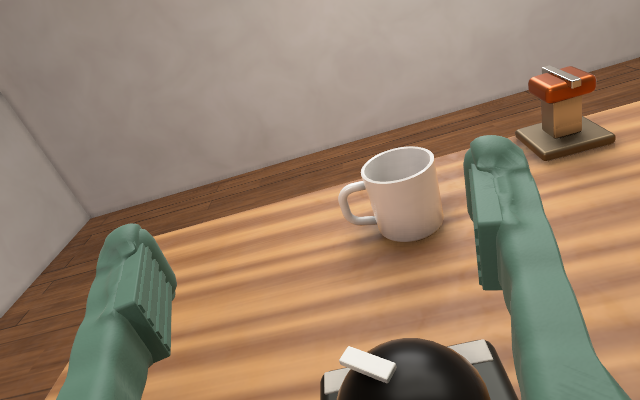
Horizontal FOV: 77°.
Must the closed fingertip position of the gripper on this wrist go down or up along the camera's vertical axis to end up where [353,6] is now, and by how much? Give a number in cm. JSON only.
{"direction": "up", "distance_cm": 125.9}

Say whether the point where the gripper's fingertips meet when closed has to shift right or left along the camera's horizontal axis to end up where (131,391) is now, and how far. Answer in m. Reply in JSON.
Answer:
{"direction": "left", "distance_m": 0.040}

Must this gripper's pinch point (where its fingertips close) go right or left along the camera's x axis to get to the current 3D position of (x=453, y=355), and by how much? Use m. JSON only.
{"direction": "right", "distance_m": 0.070}

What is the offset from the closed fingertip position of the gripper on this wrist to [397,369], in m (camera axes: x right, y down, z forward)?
(0.041, 0.075, 0.058)

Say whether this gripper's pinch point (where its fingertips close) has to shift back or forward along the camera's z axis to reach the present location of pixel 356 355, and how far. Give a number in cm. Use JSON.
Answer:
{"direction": "forward", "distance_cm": 6.9}

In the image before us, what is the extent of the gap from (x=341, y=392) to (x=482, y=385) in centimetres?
6.8

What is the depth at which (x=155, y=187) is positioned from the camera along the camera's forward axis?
328.6 cm

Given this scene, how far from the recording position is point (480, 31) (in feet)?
8.885

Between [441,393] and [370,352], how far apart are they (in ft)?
0.150

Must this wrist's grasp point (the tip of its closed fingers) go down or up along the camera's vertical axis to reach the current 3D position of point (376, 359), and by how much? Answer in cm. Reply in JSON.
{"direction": "down", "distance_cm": 7.2}

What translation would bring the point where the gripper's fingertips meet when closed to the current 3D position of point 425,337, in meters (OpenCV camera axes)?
(0.097, 0.115, 0.222)

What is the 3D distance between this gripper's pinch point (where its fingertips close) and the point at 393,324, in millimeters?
278

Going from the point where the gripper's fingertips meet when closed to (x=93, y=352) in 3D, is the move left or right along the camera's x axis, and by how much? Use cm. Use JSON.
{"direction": "left", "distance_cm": 4.8}

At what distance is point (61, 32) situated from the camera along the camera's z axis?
2700 millimetres

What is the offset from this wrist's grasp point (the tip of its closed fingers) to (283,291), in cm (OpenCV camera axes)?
(-3.9, 10.0, 33.4)

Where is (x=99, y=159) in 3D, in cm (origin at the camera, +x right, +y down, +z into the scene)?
(-171.6, -31.5, 316.0)

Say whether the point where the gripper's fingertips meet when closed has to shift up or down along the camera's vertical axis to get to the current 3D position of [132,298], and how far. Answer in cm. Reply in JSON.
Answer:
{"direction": "down", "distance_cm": 1.9}

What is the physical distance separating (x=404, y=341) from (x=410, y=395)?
0.116 ft

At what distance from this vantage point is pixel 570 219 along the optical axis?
42.5 cm

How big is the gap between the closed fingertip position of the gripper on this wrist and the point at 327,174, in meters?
2.618
